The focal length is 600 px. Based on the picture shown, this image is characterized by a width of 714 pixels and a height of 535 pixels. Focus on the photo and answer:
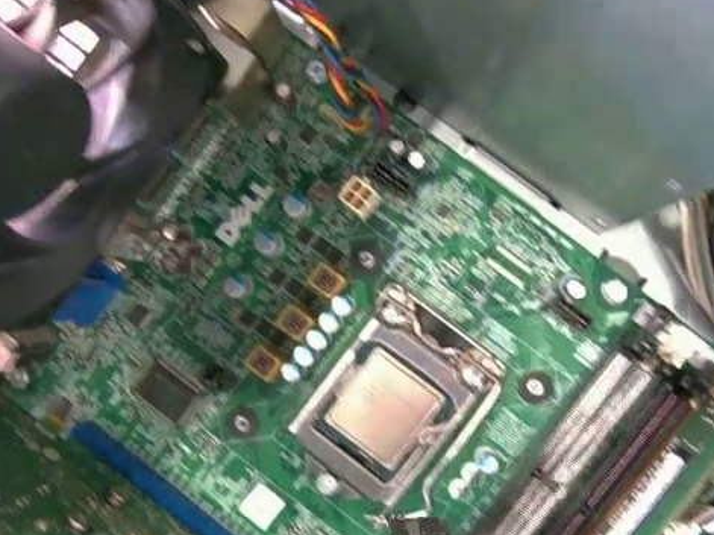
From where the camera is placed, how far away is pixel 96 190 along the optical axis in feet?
0.569

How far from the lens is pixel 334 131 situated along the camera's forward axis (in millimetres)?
223

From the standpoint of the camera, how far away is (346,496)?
0.689 feet

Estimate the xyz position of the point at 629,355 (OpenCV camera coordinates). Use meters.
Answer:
(0.093, 0.030, 0.199)

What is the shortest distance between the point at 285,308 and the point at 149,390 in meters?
0.061

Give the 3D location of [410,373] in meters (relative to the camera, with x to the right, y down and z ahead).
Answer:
(0.019, 0.037, 0.208)

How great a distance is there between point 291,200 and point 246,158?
27mm

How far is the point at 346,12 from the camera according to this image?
0.647ft

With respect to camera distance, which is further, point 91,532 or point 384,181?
point 384,181

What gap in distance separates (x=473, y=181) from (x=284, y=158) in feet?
0.229

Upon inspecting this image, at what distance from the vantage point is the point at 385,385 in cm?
20.9

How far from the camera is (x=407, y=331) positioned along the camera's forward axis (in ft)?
0.694

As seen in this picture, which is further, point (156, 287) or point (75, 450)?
point (156, 287)

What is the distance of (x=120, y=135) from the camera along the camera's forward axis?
170mm

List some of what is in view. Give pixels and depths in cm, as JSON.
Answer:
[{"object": "small silvery-grey square metal cpu", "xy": [382, 412], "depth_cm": 20.8}]

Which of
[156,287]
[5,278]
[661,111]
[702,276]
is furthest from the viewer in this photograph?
[156,287]

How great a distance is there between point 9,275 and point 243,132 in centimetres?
9.8

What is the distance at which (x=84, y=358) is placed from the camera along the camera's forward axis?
22.7cm
